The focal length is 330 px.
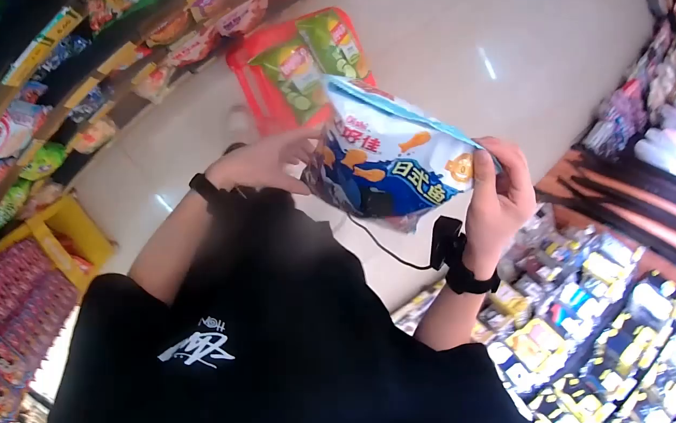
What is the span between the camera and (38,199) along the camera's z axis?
0.790 meters

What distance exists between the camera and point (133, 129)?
1.019 metres

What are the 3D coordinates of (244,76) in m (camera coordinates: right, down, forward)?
(-0.303, -0.447, 0.996)

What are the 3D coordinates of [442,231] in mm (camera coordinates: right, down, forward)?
(125, 24, 382)

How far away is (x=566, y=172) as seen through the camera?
1.519m

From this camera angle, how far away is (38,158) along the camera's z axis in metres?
0.561

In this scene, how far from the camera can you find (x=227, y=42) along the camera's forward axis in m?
1.009

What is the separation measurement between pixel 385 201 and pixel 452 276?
4.77 inches

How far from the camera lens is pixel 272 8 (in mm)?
956

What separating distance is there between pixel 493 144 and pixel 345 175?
5.91 inches

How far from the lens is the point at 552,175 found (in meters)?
1.548

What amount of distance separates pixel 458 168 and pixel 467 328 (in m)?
0.213

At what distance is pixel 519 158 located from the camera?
269mm

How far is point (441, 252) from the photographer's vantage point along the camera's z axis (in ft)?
1.278

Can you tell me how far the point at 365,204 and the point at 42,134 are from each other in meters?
0.660

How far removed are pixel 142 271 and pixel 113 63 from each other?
461 millimetres

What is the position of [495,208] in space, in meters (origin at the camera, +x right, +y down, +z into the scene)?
(0.148, -0.002, 0.286)
